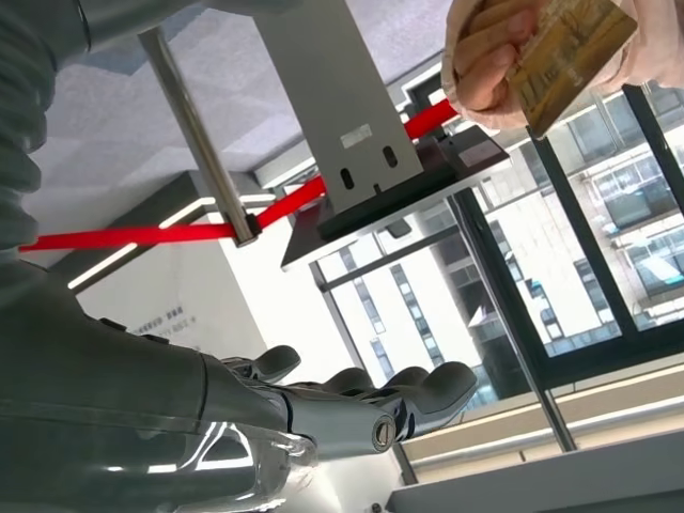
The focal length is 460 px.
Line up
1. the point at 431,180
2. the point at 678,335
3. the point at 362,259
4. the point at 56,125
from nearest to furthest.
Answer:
the point at 431,180 < the point at 56,125 < the point at 678,335 < the point at 362,259

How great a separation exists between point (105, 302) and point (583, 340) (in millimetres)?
3437

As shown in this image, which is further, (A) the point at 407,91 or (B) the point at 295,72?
(A) the point at 407,91

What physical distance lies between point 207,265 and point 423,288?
1624 millimetres

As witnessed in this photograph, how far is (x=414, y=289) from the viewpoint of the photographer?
11.868ft

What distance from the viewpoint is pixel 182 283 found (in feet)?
10.67

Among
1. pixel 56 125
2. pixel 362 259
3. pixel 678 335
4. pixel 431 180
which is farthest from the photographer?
pixel 362 259

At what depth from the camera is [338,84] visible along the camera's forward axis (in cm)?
101.9

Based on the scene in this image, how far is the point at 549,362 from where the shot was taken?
314.2 centimetres

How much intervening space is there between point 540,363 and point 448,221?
47.39 inches

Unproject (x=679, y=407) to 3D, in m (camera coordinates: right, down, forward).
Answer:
(2.148, 0.964, 2.877)

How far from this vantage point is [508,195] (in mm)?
3230

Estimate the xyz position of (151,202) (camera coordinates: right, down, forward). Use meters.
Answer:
(-1.346, -0.380, 3.250)

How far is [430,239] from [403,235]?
0.731 ft

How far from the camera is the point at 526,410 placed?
3371 mm

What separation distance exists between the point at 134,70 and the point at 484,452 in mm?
3429

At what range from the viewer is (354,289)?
380.0 centimetres

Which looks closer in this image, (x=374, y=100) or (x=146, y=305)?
(x=374, y=100)

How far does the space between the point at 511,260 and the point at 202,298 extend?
2180 millimetres

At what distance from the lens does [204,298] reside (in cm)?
321.2

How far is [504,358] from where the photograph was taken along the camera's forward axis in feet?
11.14

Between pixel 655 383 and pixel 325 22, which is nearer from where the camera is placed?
pixel 325 22

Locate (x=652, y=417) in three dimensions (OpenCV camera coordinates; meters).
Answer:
(2.032, 1.054, 2.958)
